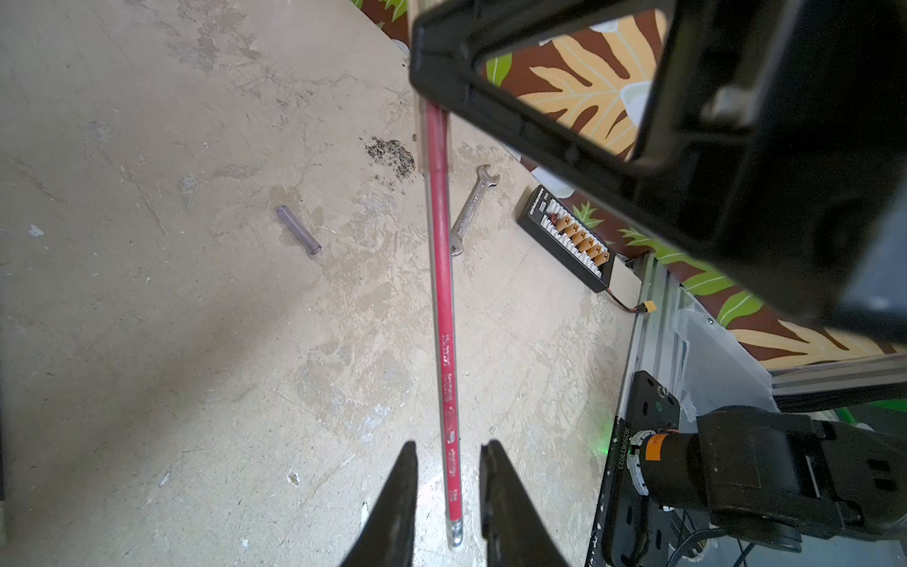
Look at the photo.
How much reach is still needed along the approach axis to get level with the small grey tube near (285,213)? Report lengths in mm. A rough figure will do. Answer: 207
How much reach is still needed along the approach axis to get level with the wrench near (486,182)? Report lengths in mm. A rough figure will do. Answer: 354
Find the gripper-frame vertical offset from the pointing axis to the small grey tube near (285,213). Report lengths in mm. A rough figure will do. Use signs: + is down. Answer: -12
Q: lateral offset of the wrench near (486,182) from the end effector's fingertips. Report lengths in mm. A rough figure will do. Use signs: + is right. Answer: +46
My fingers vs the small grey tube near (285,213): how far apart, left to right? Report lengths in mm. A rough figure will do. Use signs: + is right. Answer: -143
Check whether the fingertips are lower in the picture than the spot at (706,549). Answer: no
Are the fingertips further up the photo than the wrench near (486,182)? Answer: no
